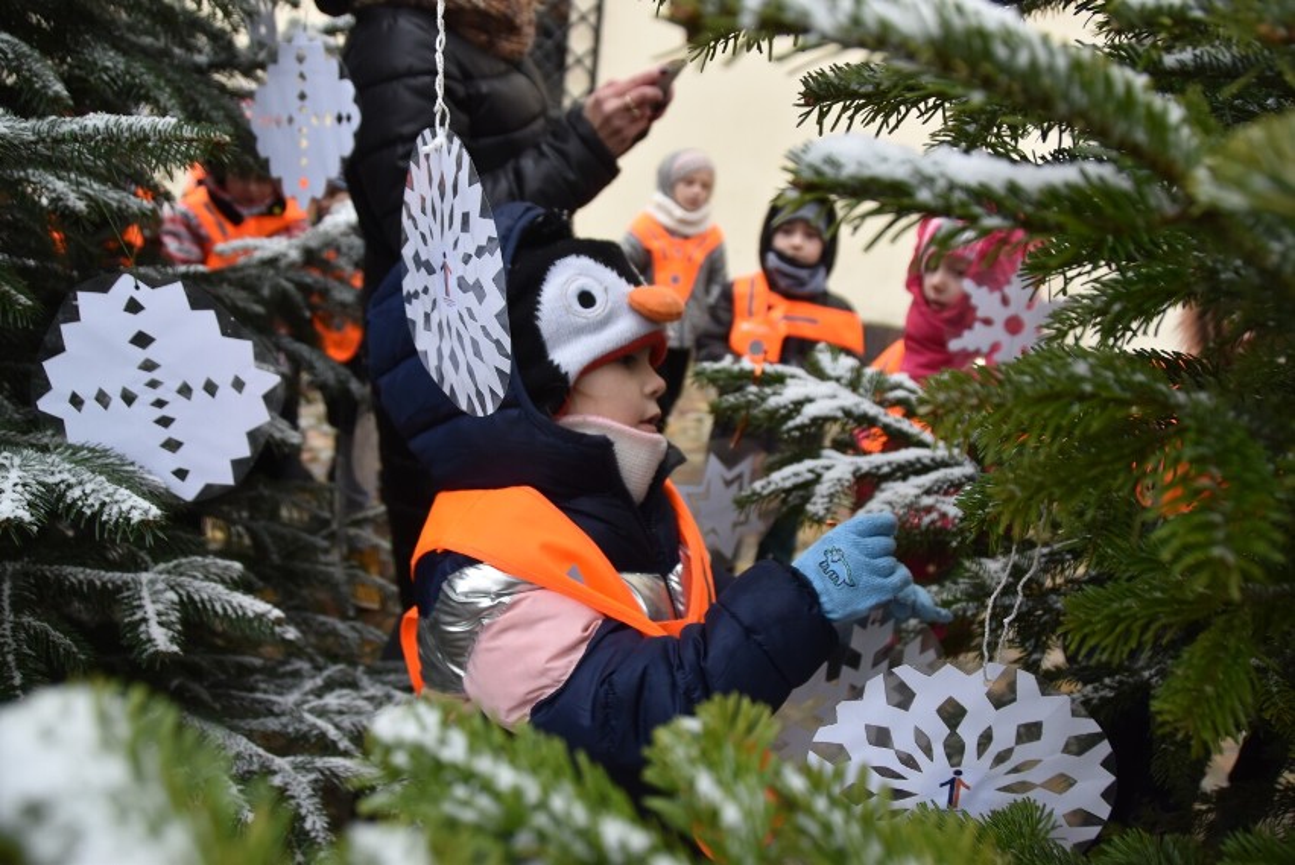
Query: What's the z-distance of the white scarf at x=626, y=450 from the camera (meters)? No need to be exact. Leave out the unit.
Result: 1.5
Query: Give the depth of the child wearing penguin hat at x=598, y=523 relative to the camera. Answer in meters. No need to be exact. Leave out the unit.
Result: 1.5
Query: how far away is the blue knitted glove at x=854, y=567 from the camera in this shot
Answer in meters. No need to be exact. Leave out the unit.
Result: 1.4
